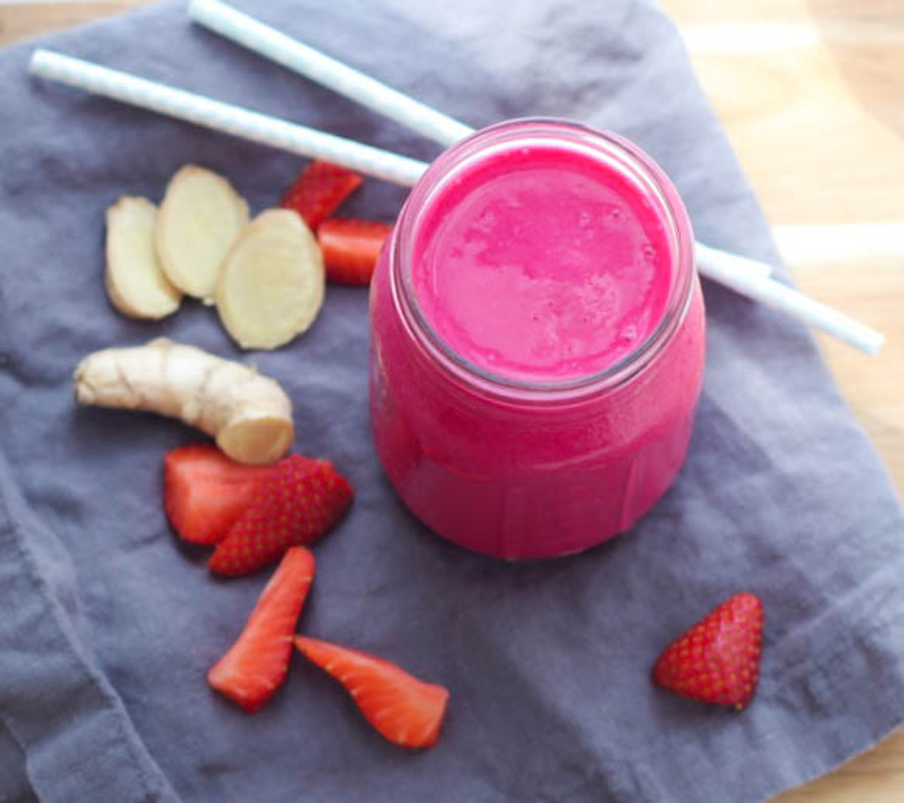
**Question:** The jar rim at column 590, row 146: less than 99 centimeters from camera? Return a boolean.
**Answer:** true

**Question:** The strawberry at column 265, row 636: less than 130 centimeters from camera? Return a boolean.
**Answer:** true

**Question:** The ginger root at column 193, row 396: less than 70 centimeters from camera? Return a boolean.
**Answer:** true

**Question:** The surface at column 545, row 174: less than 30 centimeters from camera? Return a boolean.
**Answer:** false

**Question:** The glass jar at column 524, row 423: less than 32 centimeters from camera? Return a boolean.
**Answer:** false

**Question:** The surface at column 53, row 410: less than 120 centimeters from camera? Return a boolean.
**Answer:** true

